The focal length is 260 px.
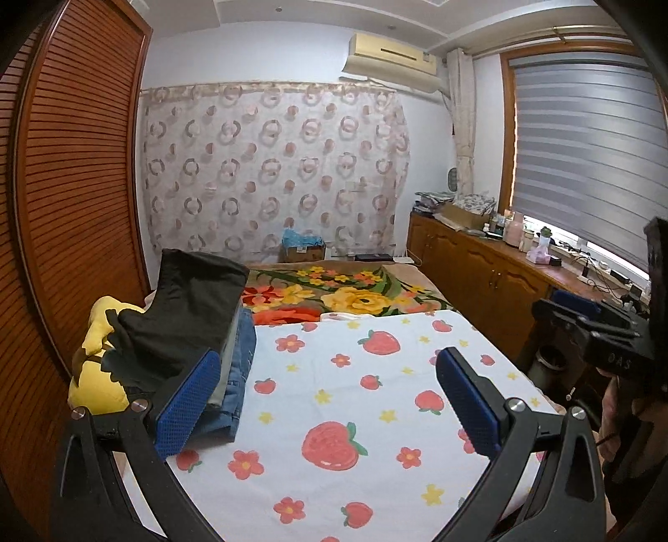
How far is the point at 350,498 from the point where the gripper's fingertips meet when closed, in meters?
0.220

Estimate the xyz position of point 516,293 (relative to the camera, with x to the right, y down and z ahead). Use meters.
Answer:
(1.100, 0.069, 1.220)

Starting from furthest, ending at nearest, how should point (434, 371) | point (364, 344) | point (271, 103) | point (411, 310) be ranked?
point (271, 103) > point (411, 310) > point (364, 344) > point (434, 371)

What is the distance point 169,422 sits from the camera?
0.062m

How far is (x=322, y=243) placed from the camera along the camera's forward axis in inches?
80.15

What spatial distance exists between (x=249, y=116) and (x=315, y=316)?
63.52 inches

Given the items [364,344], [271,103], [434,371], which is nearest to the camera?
[434,371]

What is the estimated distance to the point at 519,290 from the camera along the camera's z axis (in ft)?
3.930

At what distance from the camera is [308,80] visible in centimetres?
159.3

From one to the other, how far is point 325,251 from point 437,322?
1.553 meters

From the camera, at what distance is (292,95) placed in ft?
5.316

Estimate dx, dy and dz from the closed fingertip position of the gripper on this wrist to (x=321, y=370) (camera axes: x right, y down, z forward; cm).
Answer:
(-1.0, 11.0, 27.7)

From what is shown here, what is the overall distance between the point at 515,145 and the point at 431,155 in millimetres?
830

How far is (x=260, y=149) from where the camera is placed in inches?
69.00

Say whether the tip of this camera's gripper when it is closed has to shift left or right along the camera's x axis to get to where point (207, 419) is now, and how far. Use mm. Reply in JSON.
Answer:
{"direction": "left", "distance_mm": 140}

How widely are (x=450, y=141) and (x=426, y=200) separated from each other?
0.730 meters

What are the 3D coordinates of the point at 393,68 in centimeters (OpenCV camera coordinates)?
(53.4, -173.0, 151.1)

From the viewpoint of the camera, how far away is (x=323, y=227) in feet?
6.968

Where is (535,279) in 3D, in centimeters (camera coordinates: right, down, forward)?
(113.9, -1.1, 108.4)

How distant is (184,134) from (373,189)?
1.625m

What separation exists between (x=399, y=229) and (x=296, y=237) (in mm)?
945

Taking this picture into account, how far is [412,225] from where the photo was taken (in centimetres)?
225.8

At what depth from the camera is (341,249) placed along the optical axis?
222.4cm

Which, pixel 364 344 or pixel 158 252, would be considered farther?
pixel 158 252

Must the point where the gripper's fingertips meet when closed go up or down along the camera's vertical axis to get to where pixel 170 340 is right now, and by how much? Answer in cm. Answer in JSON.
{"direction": "down", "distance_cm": 2.7}

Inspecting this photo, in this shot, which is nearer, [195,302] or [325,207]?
[195,302]
